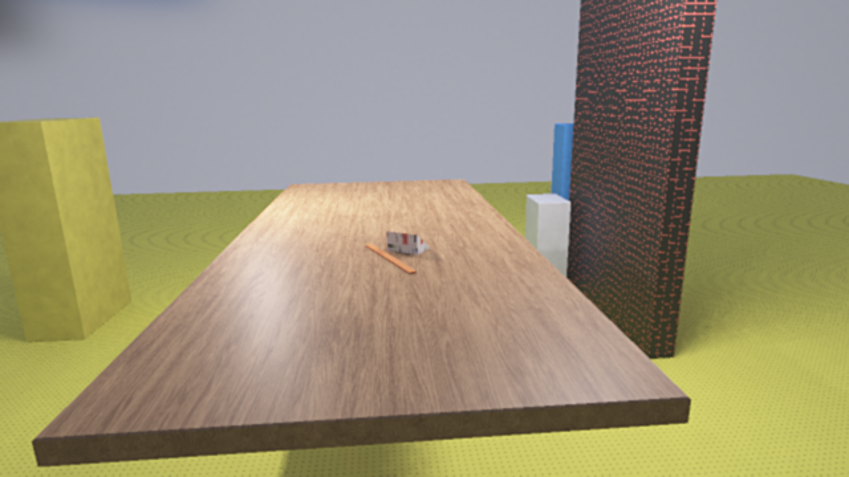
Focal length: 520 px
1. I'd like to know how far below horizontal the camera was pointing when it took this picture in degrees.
15
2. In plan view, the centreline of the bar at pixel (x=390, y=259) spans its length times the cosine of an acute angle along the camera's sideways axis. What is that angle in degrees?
62
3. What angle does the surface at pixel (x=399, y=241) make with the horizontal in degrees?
90
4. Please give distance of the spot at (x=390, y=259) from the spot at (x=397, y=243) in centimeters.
6
